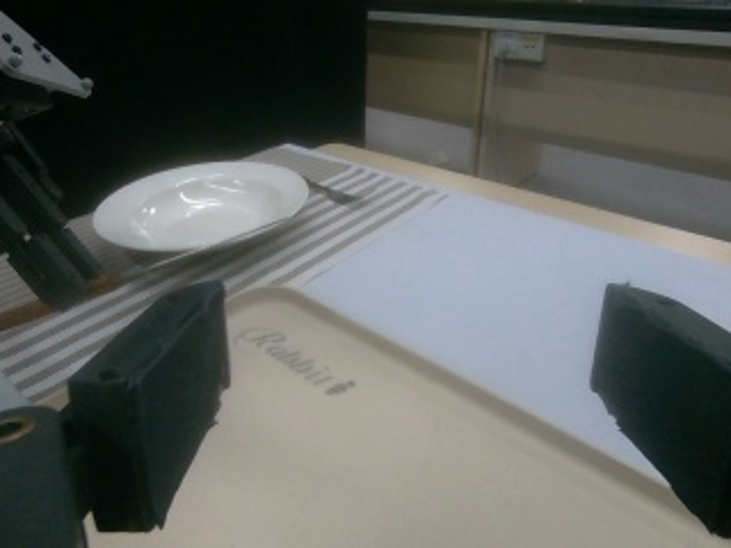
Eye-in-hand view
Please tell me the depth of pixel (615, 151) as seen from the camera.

~46.5 inches

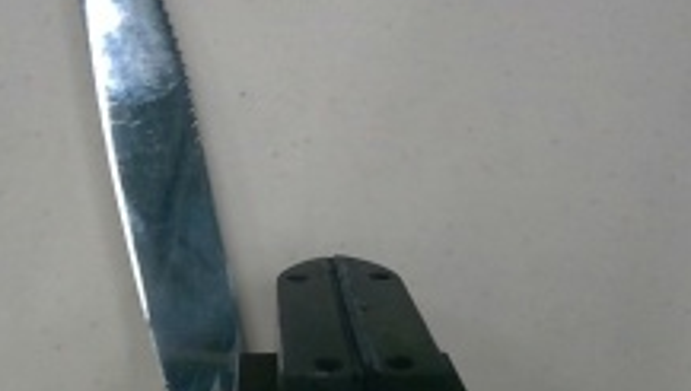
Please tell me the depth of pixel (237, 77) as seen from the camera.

~4.8 inches

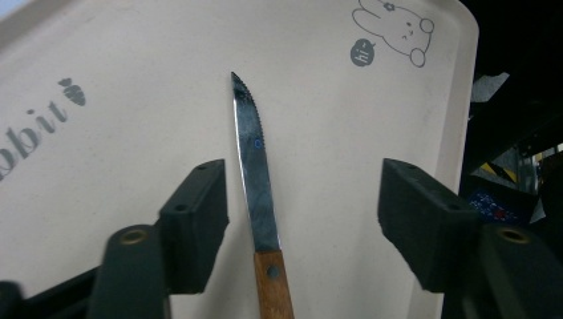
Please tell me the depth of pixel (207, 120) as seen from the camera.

~6.4 inches

